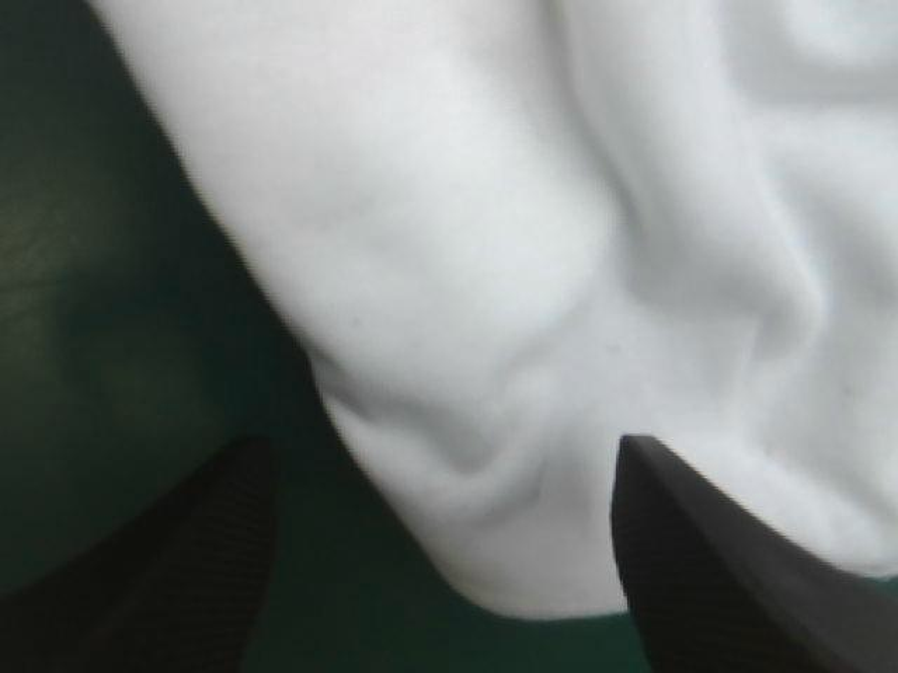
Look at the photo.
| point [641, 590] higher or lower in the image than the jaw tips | Lower |
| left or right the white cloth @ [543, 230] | Right |
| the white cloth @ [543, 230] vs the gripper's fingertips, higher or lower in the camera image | Higher |
